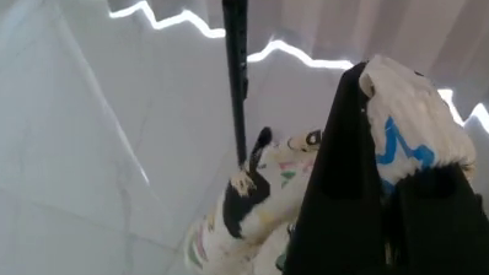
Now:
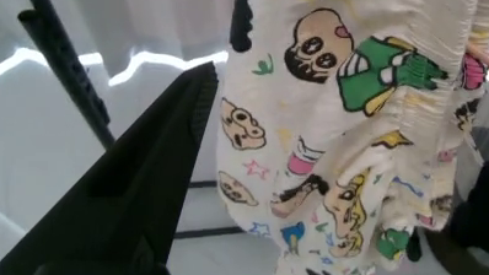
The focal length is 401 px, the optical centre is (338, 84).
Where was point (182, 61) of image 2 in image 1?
[309, 59]
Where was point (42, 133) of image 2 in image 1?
[181, 84]
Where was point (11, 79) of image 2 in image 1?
[173, 33]
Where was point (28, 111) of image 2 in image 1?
[177, 62]
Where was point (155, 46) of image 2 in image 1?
[291, 38]
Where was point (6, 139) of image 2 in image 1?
[155, 80]
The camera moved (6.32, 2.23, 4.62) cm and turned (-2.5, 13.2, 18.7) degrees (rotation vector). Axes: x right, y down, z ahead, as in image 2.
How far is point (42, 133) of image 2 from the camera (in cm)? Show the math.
Match in image 1: (181, 84)
Lens distortion: too large to triangulate
Depth by eye: about 115.6 cm
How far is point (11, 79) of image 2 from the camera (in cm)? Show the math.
Match in image 1: (173, 33)
Lens distortion: too large to triangulate
Depth by eye: about 123.0 cm
